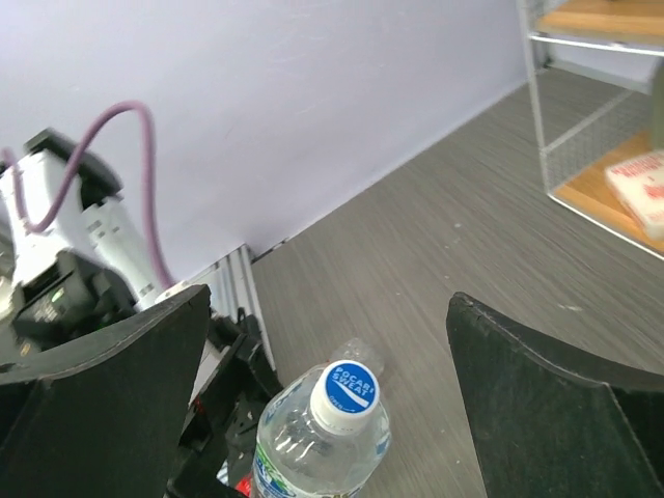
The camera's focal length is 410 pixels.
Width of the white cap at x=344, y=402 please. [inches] 1.1
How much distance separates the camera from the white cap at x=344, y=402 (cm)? 18.3
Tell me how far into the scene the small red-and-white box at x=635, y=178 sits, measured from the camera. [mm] 483
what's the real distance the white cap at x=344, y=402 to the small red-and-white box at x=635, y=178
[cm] 49.1
